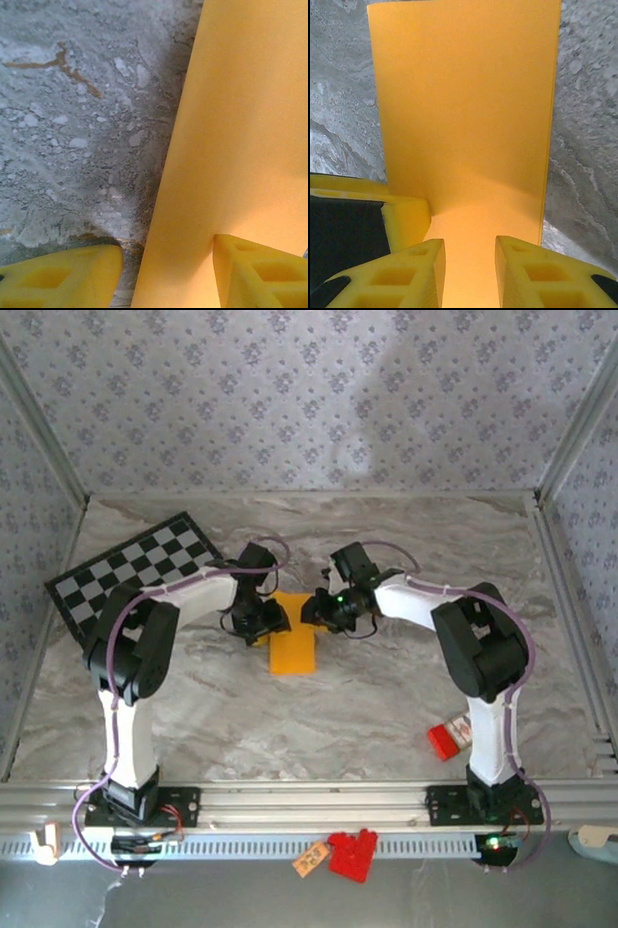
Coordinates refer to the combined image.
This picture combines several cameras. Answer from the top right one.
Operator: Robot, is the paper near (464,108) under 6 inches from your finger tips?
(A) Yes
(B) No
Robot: (A) Yes
